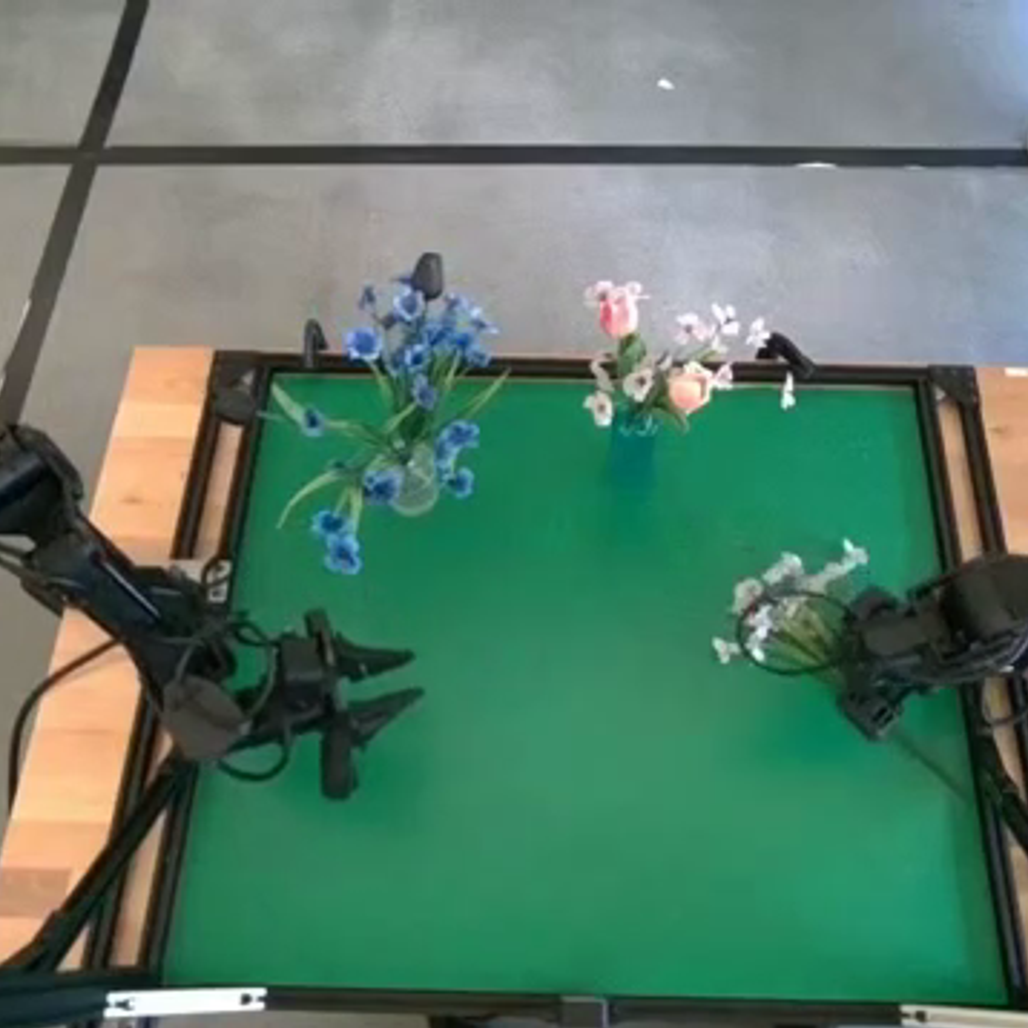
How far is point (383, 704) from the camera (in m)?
0.87
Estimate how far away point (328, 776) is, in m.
0.81
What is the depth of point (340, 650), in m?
0.88
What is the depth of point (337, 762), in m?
0.81
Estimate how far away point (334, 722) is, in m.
0.84
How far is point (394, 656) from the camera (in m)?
0.90
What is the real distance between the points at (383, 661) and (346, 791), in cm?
12.9
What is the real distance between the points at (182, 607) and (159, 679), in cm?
10.1
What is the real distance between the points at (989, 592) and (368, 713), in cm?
55.9
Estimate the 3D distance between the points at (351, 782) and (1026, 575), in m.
0.61
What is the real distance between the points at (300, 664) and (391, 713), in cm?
10.8
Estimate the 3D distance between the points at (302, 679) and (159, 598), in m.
0.20
